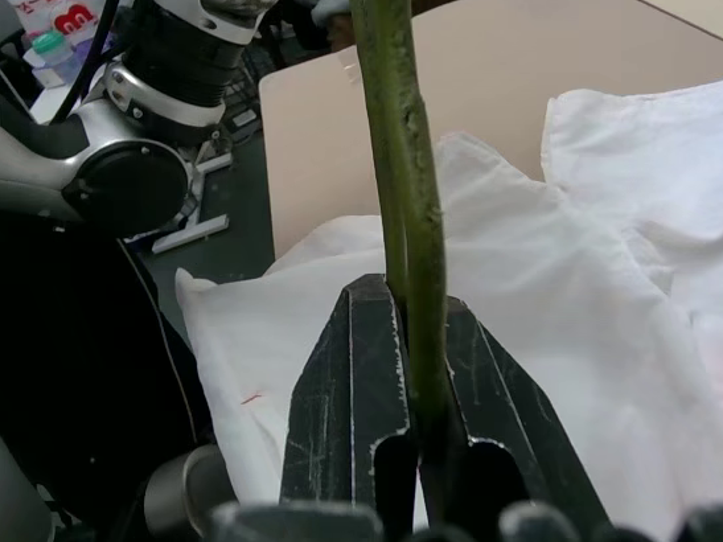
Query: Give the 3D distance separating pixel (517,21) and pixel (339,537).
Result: 59.3 cm
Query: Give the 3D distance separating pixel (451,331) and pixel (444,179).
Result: 28.3 cm
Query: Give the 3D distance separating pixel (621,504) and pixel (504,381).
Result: 17.8 cm
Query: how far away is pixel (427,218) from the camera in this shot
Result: 6.2 cm
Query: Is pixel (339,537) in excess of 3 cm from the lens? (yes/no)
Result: yes
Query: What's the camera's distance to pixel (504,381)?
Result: 6.7 cm
